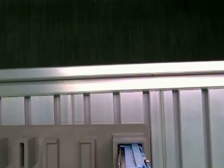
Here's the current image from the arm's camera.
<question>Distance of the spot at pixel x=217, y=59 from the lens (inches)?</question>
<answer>It's 42.6 in away.</answer>
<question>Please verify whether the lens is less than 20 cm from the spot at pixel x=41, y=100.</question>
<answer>Nope.</answer>
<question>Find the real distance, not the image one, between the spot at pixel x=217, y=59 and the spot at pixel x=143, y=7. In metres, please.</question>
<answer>I'd say 0.464 m.</answer>
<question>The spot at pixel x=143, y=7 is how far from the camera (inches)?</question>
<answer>It's roughly 44.3 in from the lens.</answer>
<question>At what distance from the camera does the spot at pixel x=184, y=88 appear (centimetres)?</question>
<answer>Somewhere near 28.7 cm.</answer>
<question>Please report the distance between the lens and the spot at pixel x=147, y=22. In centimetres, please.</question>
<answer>I'd say 111.4 cm.</answer>
